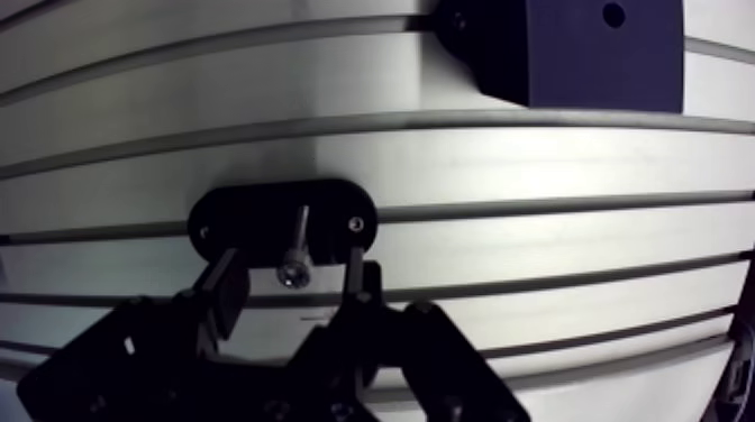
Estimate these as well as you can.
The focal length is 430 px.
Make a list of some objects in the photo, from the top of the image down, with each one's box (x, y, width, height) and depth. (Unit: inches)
1. dark purple block: [434, 0, 250, 112]; 5.3 in
2. black oval plate: [188, 180, 189, 88]; 8.7 in
3. metal bolt: [278, 205, 32, 83]; 7.3 in
4. metal bolt: [348, 217, 17, 16]; 8.7 in

